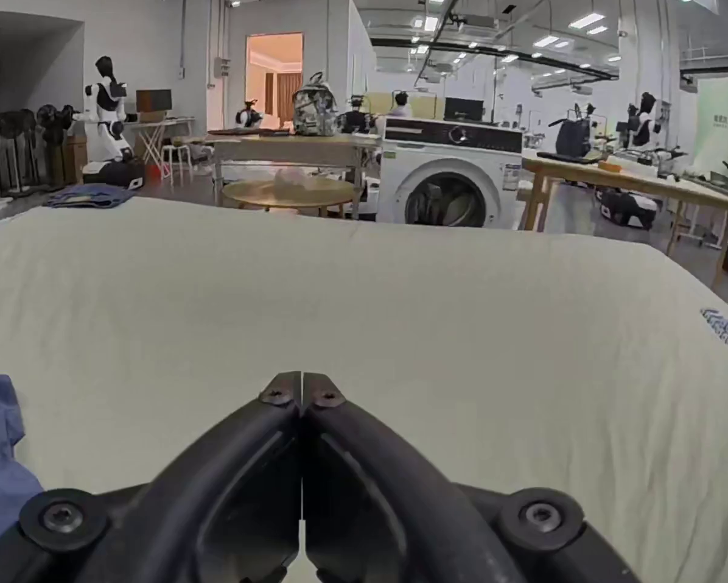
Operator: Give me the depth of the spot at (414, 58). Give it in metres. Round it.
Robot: Roughly 7.01 metres
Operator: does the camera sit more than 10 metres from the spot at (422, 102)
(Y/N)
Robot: N
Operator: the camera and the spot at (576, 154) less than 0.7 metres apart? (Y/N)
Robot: N
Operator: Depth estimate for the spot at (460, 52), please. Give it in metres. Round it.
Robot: Roughly 6.62 metres
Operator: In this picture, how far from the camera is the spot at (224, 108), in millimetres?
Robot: Roughly 5476 millimetres
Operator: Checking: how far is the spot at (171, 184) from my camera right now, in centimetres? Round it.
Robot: Roughly 357 centimetres
